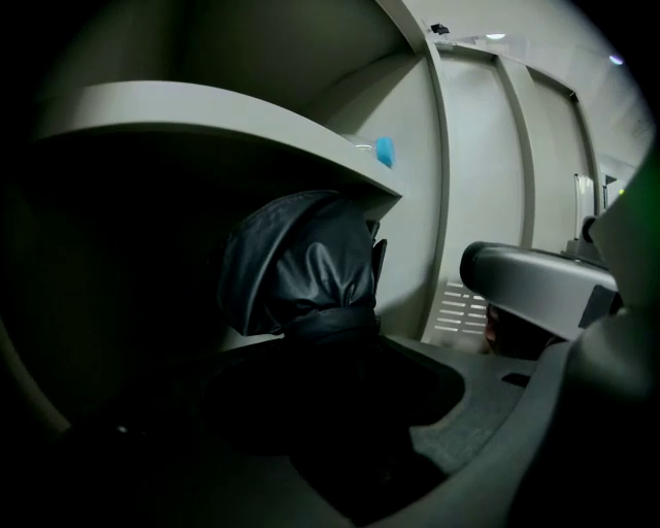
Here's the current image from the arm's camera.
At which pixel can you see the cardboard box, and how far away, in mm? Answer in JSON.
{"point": null, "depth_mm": null}
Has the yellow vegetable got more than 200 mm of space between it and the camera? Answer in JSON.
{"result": null}
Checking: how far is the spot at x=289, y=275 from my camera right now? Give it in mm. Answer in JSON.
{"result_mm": 92}
